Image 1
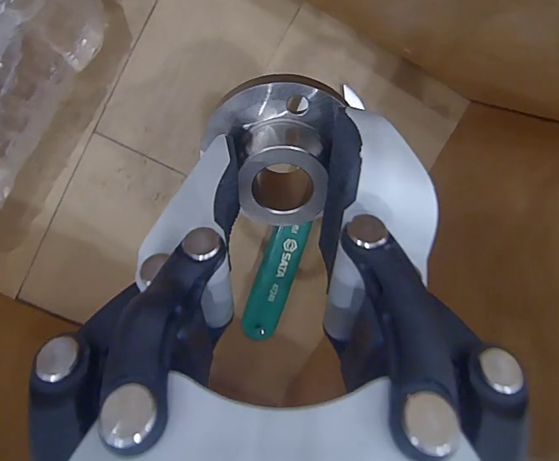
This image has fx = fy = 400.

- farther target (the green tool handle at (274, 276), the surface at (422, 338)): the green tool handle at (274, 276)
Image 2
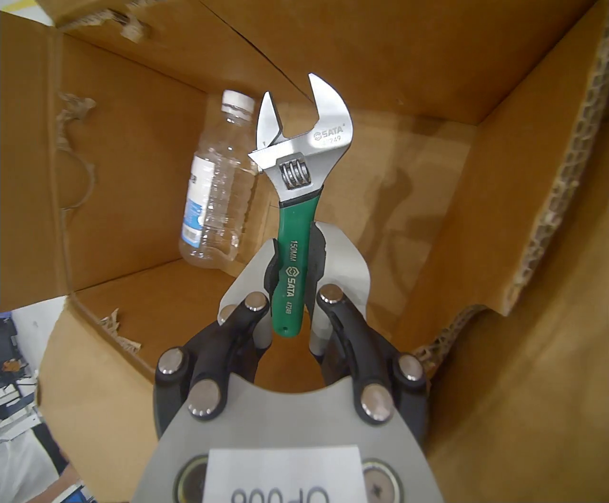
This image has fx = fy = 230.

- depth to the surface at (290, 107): 0.233m
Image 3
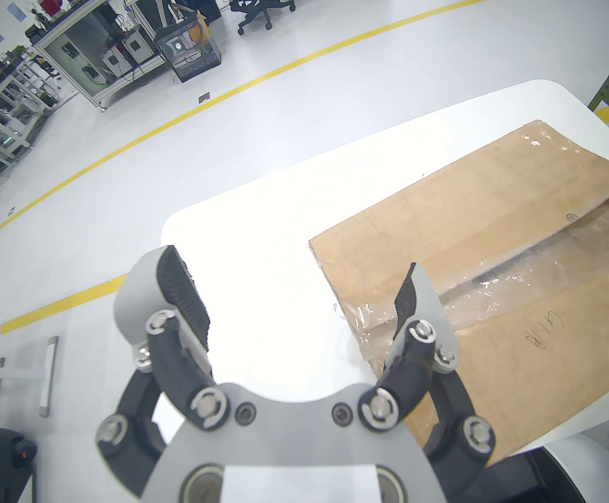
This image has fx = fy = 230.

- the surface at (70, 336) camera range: 1.354m
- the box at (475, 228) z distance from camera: 0.222m
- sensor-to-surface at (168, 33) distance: 1.925m
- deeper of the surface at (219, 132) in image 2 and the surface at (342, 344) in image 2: the surface at (219, 132) in image 2
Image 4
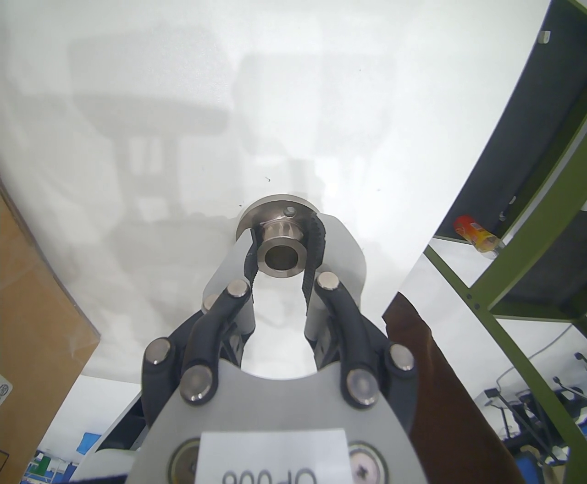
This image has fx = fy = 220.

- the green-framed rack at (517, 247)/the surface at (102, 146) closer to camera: the surface at (102, 146)
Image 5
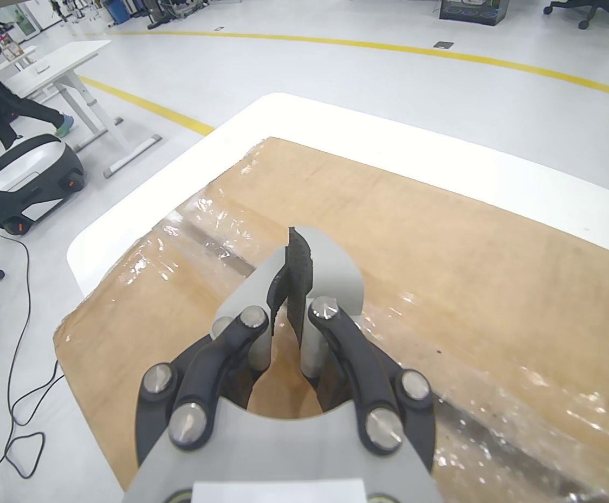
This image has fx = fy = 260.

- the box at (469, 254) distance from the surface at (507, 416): 0.078m
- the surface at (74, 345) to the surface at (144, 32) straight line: 5.446m
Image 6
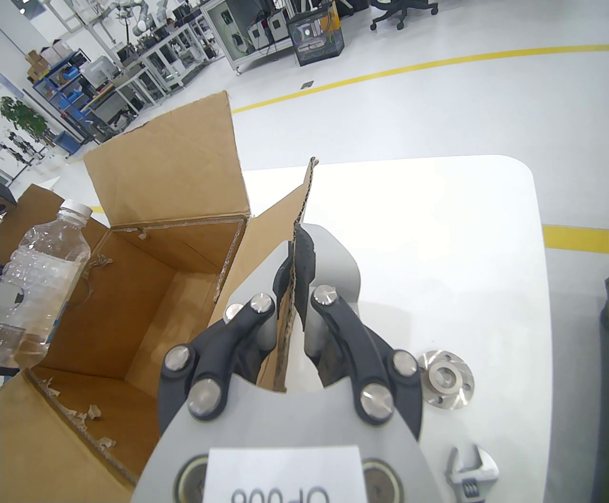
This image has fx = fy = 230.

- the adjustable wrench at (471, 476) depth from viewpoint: 0.182m
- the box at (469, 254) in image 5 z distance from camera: 0.144m
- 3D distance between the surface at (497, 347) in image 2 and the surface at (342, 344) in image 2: 0.049m
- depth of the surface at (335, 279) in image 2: 0.092m
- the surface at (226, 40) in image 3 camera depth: 2.341m
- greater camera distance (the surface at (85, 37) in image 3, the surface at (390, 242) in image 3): the surface at (85, 37) in image 3
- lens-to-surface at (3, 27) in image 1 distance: 0.132m
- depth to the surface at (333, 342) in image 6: 0.081m
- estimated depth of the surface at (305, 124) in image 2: 0.230m
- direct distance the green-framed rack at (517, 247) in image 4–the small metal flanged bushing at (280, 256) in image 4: 0.493m
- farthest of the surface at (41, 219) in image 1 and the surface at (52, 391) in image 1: the surface at (41, 219) in image 1
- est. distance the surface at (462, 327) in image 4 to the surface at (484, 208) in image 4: 0.913m
